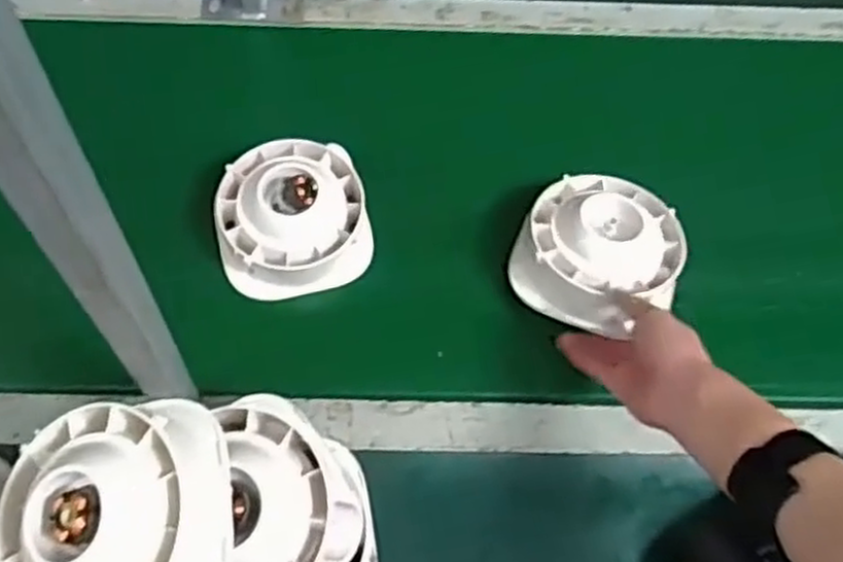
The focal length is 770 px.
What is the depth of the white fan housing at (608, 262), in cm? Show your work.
Edges: (520, 228), (677, 280)
Actual size: about 14.2 cm
Size in the image = sqrt((677 - 520)^2 + (280 - 228)^2) = 165 px
Depth = focal length * actual size / size in the image = 770 * 14.2 / 165 = 66.3 cm
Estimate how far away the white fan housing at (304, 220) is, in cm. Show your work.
Edges: (294, 139), (294, 299)
Actual size: about 14.3 cm
Size in the image = 299 - 139 = 160 px
Depth = focal length * actual size / size in the image = 770 * 14.3 / 160 = 68.8 cm
